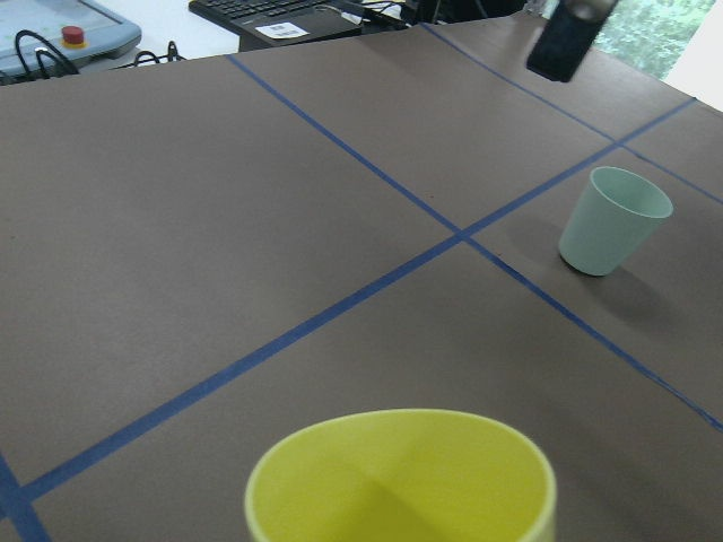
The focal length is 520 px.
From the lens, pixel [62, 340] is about 32.7 centimeters away.
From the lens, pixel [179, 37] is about 86.8 centimeters away.
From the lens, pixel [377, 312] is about 40.8 centimeters away.
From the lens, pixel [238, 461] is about 29.9 centimeters away.
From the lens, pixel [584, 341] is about 44.1 centimeters away.
